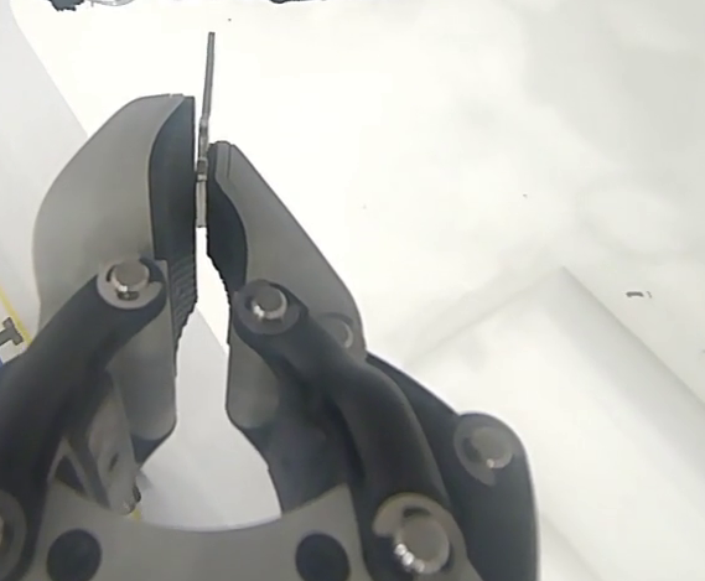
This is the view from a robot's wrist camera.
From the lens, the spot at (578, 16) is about 31 centimeters away.
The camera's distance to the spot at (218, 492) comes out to 231 centimeters.
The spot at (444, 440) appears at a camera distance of 9 centimeters.
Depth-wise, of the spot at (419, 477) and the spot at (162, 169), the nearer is the spot at (419, 477).
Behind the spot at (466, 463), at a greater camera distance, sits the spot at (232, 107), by 38 centimeters.
